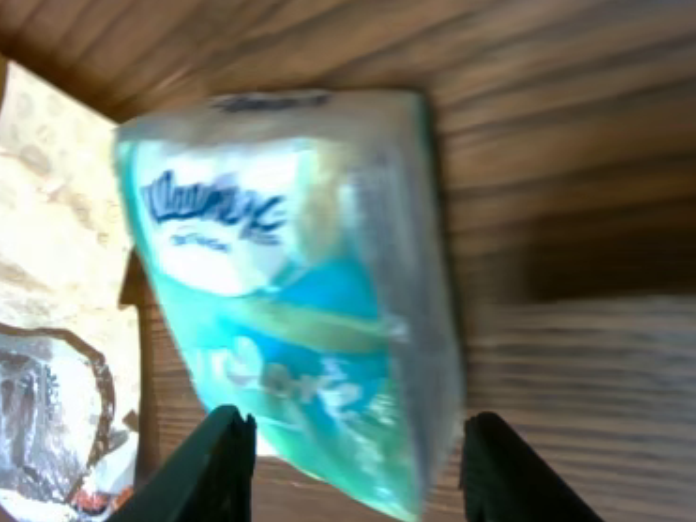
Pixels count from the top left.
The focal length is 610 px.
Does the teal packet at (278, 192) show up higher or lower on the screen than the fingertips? higher
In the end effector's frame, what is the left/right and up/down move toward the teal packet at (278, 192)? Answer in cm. left 1.3 centimeters and up 3.8 centimeters
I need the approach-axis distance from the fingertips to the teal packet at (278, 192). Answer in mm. about 10 millimeters
